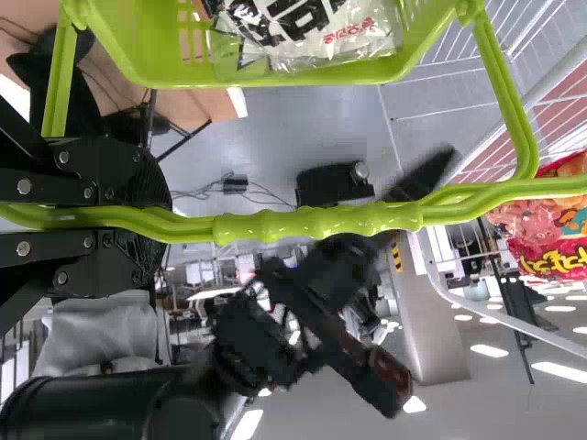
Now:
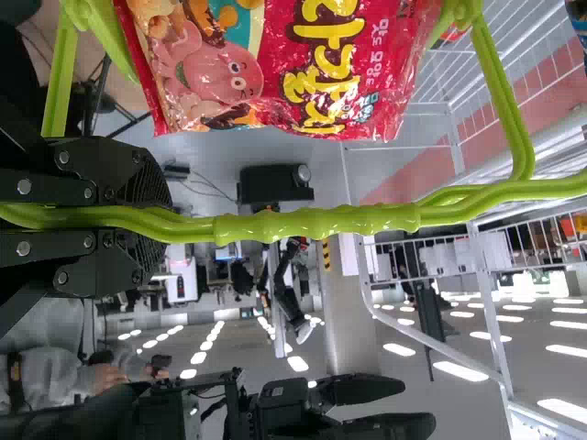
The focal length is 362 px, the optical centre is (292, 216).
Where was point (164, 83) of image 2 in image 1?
moved
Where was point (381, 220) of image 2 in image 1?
moved
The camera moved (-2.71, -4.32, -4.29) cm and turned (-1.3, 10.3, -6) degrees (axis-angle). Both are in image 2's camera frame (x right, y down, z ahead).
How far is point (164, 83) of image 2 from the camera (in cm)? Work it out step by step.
Same point in image 1: it moved, so can't triangulate
Depth by eye ≈ 23.5 cm
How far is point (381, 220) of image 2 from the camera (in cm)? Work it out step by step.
Same point in image 1: it moved, so can't triangulate
Depth by eye ≈ 17.0 cm
